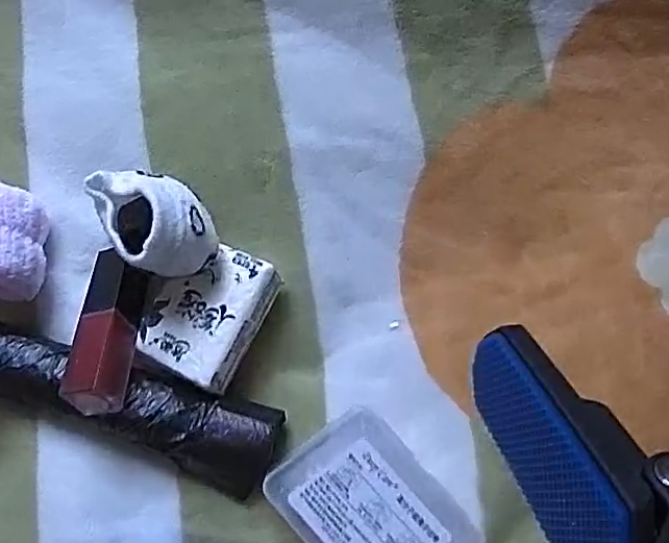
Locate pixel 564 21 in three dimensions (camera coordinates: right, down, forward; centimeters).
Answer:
(12.6, -12.3, 30.0)

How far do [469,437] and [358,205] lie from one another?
124 millimetres

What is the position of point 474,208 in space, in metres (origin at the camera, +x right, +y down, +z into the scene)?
(0.070, -0.029, 0.309)

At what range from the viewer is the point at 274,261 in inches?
12.07

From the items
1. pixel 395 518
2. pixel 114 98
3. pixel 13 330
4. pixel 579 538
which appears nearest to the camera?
pixel 579 538

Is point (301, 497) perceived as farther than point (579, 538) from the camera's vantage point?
Yes

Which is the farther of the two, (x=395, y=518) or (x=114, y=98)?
(x=114, y=98)

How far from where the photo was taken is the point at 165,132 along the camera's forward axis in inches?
12.15

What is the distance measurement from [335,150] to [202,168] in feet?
0.22

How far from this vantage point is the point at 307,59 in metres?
0.31

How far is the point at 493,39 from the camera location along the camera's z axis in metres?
0.31

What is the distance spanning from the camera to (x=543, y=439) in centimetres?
10.1

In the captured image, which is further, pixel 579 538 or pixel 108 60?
pixel 108 60

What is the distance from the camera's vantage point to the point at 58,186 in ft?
1.01

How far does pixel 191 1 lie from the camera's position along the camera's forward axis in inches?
12.13

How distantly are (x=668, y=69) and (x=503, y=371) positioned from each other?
26.8cm

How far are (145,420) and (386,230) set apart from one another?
0.14 meters

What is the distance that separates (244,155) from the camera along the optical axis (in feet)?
1.01

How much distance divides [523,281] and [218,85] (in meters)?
0.18

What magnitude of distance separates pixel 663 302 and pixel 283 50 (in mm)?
234

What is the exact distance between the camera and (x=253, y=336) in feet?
0.96

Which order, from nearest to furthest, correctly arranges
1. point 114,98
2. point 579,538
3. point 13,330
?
point 579,538 < point 13,330 < point 114,98

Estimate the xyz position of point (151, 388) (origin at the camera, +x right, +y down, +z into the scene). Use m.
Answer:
(-0.080, 0.055, 0.277)
